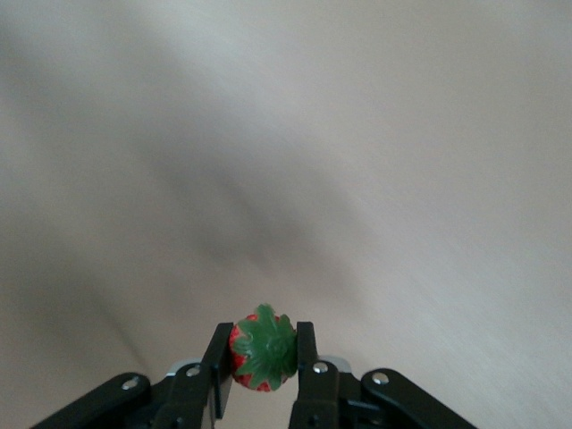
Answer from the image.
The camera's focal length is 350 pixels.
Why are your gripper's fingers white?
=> They aren't white; they're black.
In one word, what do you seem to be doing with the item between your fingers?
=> Holding
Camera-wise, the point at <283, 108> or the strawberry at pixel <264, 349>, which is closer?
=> The strawberry at pixel <264, 349>
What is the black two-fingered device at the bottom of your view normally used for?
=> It is used for gripping and holding objects.
